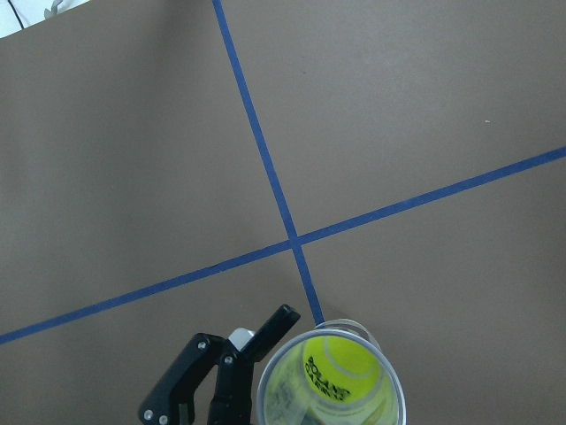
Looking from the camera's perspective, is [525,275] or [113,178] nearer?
[525,275]

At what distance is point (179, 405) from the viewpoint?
0.705ft

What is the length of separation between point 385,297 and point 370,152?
0.511 feet

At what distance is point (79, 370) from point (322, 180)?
34.5cm

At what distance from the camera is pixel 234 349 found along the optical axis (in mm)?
223

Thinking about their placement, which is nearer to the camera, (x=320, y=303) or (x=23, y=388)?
(x=320, y=303)

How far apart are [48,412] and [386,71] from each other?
1.769 feet

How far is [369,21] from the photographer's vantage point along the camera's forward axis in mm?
479

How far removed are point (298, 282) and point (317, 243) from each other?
1.83 inches

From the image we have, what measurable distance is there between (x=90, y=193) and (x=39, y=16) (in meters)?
0.412

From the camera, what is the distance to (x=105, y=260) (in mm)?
476

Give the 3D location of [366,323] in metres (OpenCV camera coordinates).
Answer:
(0.085, 0.115, 0.415)

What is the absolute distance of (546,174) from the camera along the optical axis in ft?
1.359

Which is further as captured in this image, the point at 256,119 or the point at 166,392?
the point at 256,119

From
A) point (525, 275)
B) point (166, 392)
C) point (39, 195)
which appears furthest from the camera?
point (39, 195)

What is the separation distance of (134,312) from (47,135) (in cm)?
25.9

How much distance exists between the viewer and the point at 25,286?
1.596 ft

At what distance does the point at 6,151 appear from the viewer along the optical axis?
0.527 m

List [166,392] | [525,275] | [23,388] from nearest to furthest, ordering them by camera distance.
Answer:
[166,392] < [525,275] < [23,388]

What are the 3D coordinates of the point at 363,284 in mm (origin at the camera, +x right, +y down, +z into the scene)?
(84, 76, 423)

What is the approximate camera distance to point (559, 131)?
16.55 inches

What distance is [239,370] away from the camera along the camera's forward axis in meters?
0.223

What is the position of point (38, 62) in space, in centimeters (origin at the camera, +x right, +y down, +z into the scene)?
(-32.9, -20.0, 54.7)
